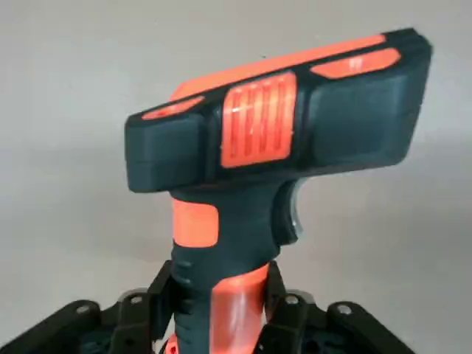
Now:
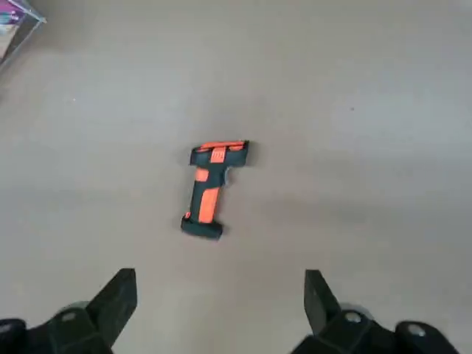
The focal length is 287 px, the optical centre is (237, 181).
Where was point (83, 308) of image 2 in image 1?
on the gripper
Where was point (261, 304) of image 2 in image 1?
hidden
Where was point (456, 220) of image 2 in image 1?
[408, 205]
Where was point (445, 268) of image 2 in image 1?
[394, 269]
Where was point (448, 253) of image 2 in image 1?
[397, 250]
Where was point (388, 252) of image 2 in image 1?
[316, 246]
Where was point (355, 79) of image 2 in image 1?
[263, 13]
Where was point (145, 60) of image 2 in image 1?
out of view
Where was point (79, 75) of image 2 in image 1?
out of view
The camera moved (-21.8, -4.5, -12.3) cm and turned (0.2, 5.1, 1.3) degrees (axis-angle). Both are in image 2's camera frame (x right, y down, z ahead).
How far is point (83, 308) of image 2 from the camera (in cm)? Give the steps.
Match in image 1: it moves with the camera, so can't triangulate
Depth ≈ 10.2 cm
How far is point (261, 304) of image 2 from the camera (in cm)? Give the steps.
Match in image 1: hidden, so can't triangulate
Depth ≈ 59.0 cm
